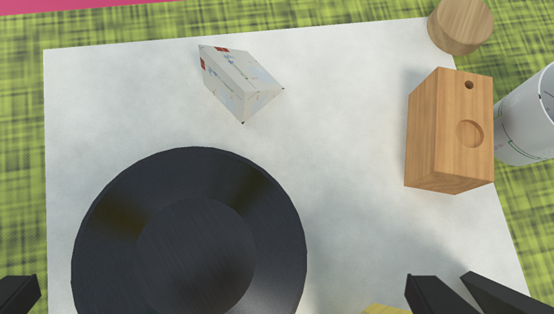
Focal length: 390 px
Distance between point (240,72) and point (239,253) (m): 0.12 m
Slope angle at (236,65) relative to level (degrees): 51 deg
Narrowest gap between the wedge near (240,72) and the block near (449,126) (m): 0.10 m
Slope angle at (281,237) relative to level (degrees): 33 deg
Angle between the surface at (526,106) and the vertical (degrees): 3 deg
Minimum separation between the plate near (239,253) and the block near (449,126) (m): 0.09 m
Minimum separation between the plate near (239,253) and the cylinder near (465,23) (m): 0.19 m
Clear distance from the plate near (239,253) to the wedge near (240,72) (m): 0.03 m
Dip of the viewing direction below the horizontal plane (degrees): 73 deg
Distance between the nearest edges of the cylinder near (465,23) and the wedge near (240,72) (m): 0.14 m
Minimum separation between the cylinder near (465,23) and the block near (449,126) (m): 0.05 m
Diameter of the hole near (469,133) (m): 0.02 m
